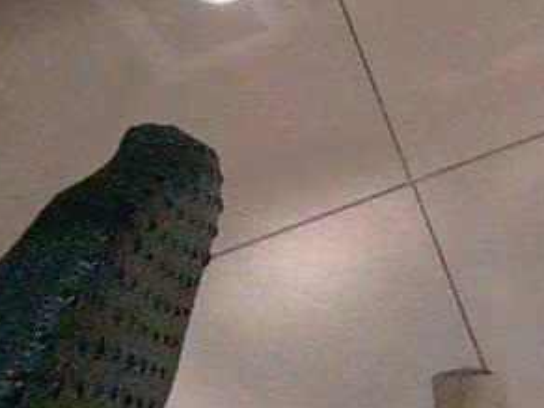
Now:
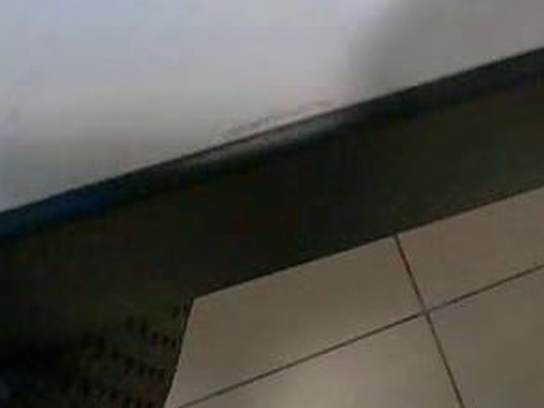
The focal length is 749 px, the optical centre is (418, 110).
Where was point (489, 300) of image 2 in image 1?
[474, 171]
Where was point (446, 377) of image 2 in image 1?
[430, 243]
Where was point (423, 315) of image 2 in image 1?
[409, 185]
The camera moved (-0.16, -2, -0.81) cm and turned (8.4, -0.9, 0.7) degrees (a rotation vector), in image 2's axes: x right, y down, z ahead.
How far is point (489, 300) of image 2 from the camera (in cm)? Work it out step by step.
Same point in image 1: (474, 171)
Lens distortion: small
Without the rotation = (474, 171) rotated by (-8.4, 0.9, -0.7) degrees = (489, 283)
Parallax in y = 283 − 300 = -17 px
Pixels from centre = 283 − 110 = 173 px
Depth = (focal length × move down − pixels from centre × move ahead) / parallax = (749 × (-2) − 173 × (-0.81)) / (-17) = (-1498 − (-140.13)) / (-17) = -1357.87 / (-17) = 79.9 cm
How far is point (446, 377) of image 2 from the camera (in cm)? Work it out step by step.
Same point in image 1: (430, 243)
Lens distortion: small
Without the rotation = (430, 243) rotated by (-8.4, 0.9, -0.7) degrees = (445, 360)
Parallax in y = 360 − 377 = -17 px
Pixels from centre = 360 − 110 = 250 px
Depth = (focal length × move down − pixels from centre × move ahead) / parallax = (749 × (-2) − 250 × (-0.81)) / (-17) = (-1498 − (-202.5)) / (-17) = -1295.5 / (-17) = 76.2 cm
